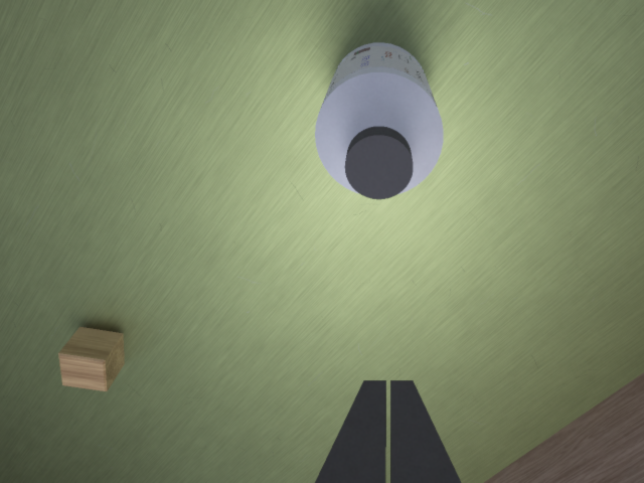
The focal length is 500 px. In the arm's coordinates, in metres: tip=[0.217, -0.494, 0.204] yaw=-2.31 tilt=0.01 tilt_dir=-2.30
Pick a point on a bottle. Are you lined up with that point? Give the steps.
Bottle: at (378, 123)
Where the gripper would land: (384, 183)
Offset right in the picture: about -0.002 m
Offset up in the picture: about 0.023 m
Picture right, in the arm's axes = (cos(yaw), sin(yaw)) = (cos(-2.31), sin(-2.31)) = (-0.674, -0.739)
Picture up, in the arm's axes = (-sin(yaw), cos(yaw)) = (0.739, -0.674)
Move = offset right * picture right + offset up * picture up = -0.002 * (-0.674, -0.739) + 0.023 * (0.739, -0.674) = (0.018, -0.014) m
Target = tip + move = (0.217, -0.494) + (0.018, -0.014) = (0.235, -0.508) m
Distance to move = sqrt(0.018^2 + (-0.014)^2) = 0.023 m
Lined up (within 0.02 m)? 0.023 >= 0.02, so no
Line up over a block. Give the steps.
Block: at (92, 358)
Where the gripper would land: (384, 183)
Offset right in the picture: about -0.235 m
Offset up in the picture: about -0.193 m
Picture right, in the arm's axes = (cos(yaw), sin(yaw)) = (cos(-2.31), sin(-2.31)) = (-0.674, -0.739)
Picture up, in the arm's axes = (-sin(yaw), cos(yaw)) = (0.739, -0.674)
Move = offset right * picture right + offset up * picture up = -0.235 * (-0.674, -0.739) + (-0.193) * (0.739, -0.674) = (0.016, 0.304) m
Target = tip + move = (0.217, -0.494) + (0.016, 0.304) = (0.233, -0.190) m
Distance to move = sqrt(0.016^2 + 0.304^2) = 0.304 m
Lined up before the move (within 0.02 m)? 0.304 >= 0.02, so no
